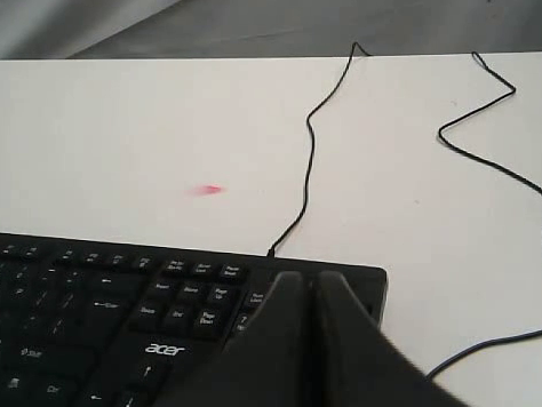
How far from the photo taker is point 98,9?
1295mm

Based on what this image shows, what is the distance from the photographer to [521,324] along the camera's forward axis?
1.063ft

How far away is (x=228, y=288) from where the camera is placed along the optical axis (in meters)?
0.334

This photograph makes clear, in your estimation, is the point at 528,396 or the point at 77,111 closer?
the point at 528,396

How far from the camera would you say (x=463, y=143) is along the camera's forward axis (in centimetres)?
48.2

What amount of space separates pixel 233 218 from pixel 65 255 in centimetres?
12.1

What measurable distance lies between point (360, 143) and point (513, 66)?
0.220 m

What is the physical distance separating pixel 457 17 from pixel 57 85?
78.7 cm

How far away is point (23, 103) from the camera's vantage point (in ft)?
2.206

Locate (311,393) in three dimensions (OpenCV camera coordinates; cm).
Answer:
(0.8, 3.5, 10.5)

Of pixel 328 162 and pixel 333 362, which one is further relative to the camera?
pixel 328 162

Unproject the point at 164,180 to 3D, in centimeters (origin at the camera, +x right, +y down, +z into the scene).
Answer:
(-9.3, -2.1, 49.6)

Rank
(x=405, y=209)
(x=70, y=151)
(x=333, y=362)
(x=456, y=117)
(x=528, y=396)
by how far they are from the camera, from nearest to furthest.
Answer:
(x=333, y=362)
(x=528, y=396)
(x=405, y=209)
(x=456, y=117)
(x=70, y=151)

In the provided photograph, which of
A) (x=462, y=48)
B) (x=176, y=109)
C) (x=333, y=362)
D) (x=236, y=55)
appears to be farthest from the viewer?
(x=236, y=55)

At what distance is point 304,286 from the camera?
0.353 feet

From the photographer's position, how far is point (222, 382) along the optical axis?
74 millimetres

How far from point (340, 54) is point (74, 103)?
2.340ft

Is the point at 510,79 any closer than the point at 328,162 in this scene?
No

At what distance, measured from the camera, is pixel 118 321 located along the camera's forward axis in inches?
12.92

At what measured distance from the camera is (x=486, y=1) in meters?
1.078

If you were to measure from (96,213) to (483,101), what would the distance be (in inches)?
14.59

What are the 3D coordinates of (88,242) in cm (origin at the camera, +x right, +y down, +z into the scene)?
(-12.4, 2.7, 39.4)

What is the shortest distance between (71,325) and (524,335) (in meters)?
0.258
